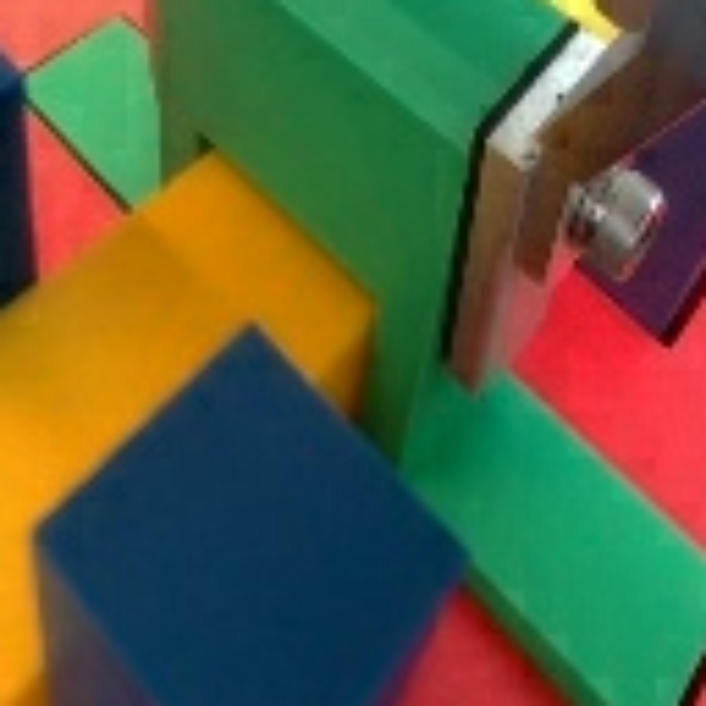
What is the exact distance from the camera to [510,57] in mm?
116

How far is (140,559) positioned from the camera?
75 millimetres

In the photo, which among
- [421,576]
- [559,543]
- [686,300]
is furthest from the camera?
[686,300]

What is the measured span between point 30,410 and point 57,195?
6.8 centimetres

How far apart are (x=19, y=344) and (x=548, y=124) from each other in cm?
7.4

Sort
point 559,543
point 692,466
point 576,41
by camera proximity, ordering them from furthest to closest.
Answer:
point 692,466 → point 559,543 → point 576,41

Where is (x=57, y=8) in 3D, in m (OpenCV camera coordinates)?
(-0.070, -0.062, 0.200)

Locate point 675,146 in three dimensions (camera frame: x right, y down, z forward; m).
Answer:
(0.061, -0.029, 0.168)

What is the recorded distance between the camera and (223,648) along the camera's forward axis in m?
0.073

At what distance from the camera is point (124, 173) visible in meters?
0.175

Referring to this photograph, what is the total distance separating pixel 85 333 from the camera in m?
0.120

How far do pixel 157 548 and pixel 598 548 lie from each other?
3.58 inches

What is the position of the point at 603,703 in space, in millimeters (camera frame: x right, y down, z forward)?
(38, 40, 133)

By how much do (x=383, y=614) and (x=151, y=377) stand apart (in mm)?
54

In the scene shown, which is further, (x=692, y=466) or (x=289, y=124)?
(x=692, y=466)

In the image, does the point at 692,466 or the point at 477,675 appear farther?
the point at 692,466

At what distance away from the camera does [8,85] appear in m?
0.104

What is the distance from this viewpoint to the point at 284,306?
0.130m

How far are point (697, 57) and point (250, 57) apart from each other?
0.062 metres

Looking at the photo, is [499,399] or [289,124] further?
[499,399]

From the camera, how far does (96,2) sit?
0.671 ft

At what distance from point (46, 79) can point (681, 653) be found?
0.151m

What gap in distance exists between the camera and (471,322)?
0.404 feet
